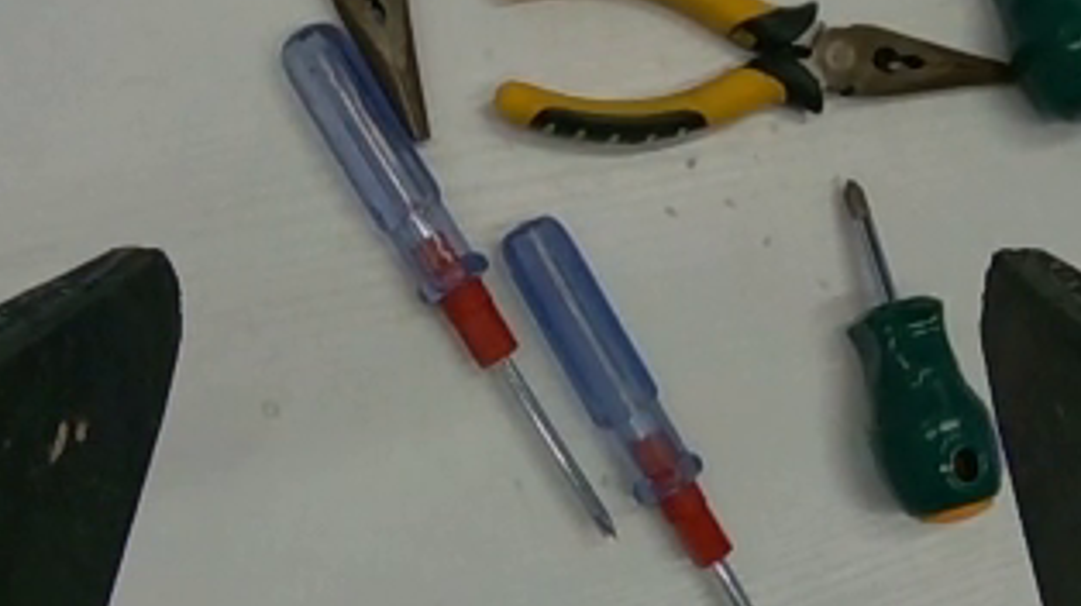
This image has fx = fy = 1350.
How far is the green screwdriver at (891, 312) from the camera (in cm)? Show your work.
Real size: about 9.8 cm
Edges: (848, 180), (960, 517)
Size in the image = sqrt((960 - 848)^2 + (517 - 180)^2) = 355 px
Depth = focal length * real size / size in the image = 1350 * 9.8 / 355 = 37.3 cm
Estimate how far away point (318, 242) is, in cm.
35.7
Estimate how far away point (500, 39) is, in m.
0.382
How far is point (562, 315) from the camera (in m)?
0.355
